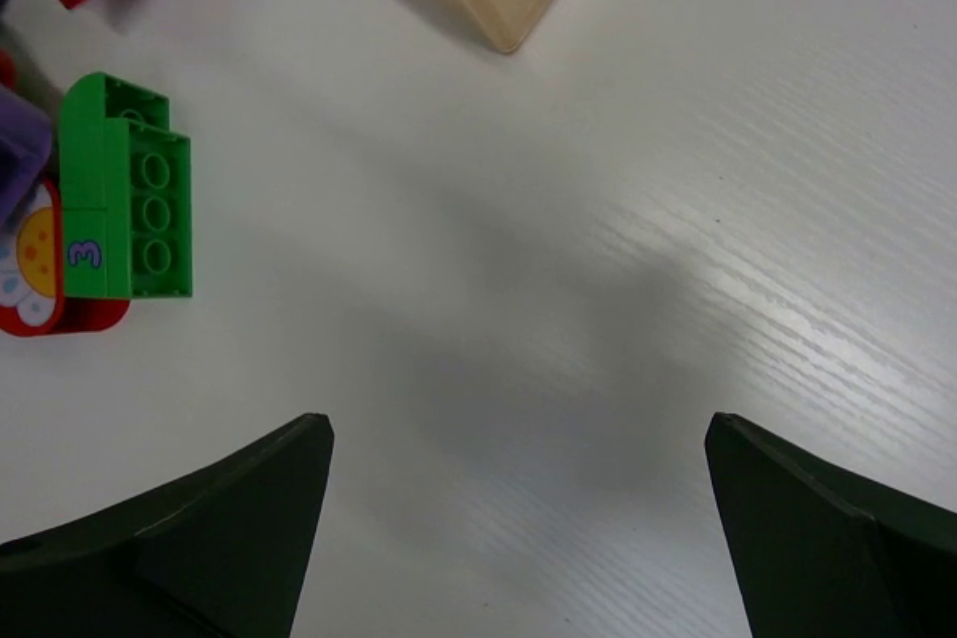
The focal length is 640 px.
- How far from the tips of my gripper is the purple lego at (26, 134)?
- About 20.4 cm straight-line.
- What distance along the pointing axis separates the jaws from the green lego at (123, 162)?
- 11.1 cm along the approach axis.
- The gripper must shift which way to line up with the green lego at (123, 162), left or right?
- The answer is left.
